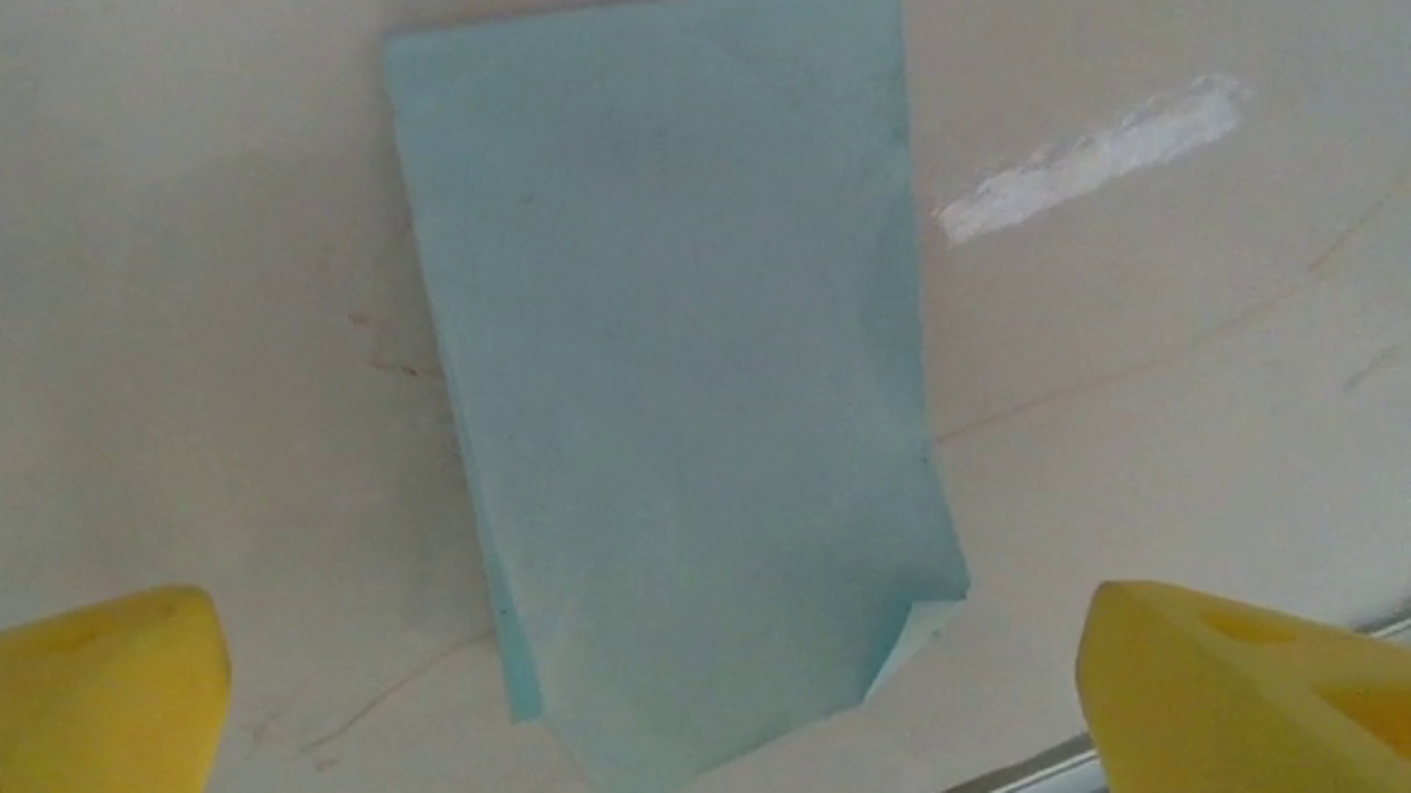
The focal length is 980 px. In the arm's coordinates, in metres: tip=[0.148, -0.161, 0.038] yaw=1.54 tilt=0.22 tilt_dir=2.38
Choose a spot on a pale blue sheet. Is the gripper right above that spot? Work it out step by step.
Pale blue sheet: at (661, 188)
Where the gripper would land: (625, 521)
Error right in the image ≈ 0.005 m
Error up in the image ≈ 0.040 m
Image right, in the arm's axes = (cos(yaw), sin(yaw)) = (cos(1.54), sin(1.54)) = (0.031, 1.000)
Image up, in the arm's axes = (-sin(yaw), cos(yaw)) = (-1.000, 0.031)
Move = error right × image right + error up × image up = 0.005 × (0.031, 1.000) + 0.040 × (-1.000, 0.031) = (-0.040, 0.006) m
Target = tip + move = (0.148, -0.161) + (-0.040, 0.006) = (0.108, -0.155) m
Distance to move = √((-0.040)² + 0.006²) = 0.040 m
Lined up (within 0.02 m)? 0.040 ≥ 0.02, so no
